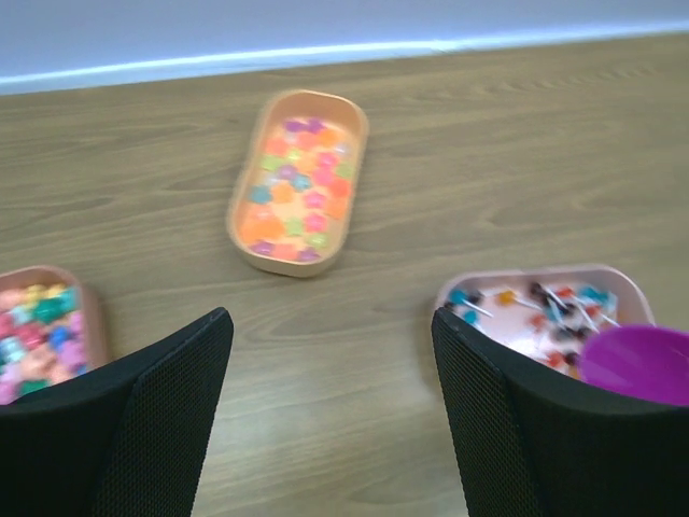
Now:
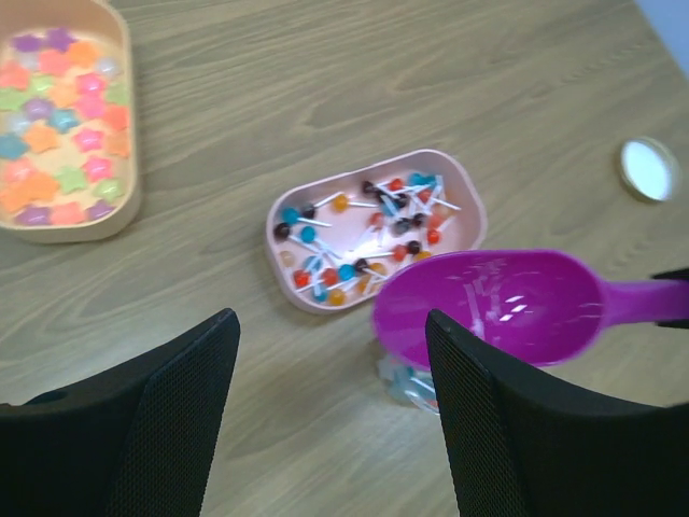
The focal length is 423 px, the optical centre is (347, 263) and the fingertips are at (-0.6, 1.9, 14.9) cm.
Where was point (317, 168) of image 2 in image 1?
[490, 261]
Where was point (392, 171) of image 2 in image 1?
[564, 280]
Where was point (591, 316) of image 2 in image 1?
out of view
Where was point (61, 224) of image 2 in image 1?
[278, 258]
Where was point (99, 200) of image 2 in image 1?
[309, 247]
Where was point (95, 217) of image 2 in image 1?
[302, 258]
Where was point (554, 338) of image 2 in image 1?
out of view
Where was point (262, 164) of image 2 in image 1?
[442, 247]
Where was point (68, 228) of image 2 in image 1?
[282, 262]
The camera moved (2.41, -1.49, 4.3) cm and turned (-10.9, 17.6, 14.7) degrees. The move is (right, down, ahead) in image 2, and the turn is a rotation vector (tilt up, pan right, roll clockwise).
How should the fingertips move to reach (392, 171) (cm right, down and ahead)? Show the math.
Same point in image 1: (564, 280)
Lens distortion: small, but the shift is too small to rely on once the turn is undone
Depth by eye ≈ 38.7 cm
Right of the camera = (x - centre x) × depth / focal length = (392 - 347) × 38.7 / 423 = 4.1 cm
Down from the camera = (y - centre y) × depth / focal length = (171 - 263) × 38.7 / 423 = -8.4 cm
Offset = (right, down, depth) - fingertips = (4.1, -8.4, 38.7) - (-0.6, 1.9, 14.9) = (4.7, -10.3, 23.8) cm
Between the fingers? no
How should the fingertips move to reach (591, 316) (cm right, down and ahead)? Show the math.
Same point in image 1: out of view, so can't triangulate
Depth by eye ≈ 21.3 cm
Right of the camera = (x - centre x) × depth / focal length = (591 - 347) × 21.3 / 423 = 12.3 cm
Down from the camera = (y - centre y) × depth / focal length = (316 - 263) × 21.3 / 423 = 2.7 cm
Offset = (right, down, depth) - fingertips = (12.3, 2.7, 21.3) - (-0.6, 1.9, 14.9) = (12.9, 0.8, 6.4) cm
Between the fingers? no
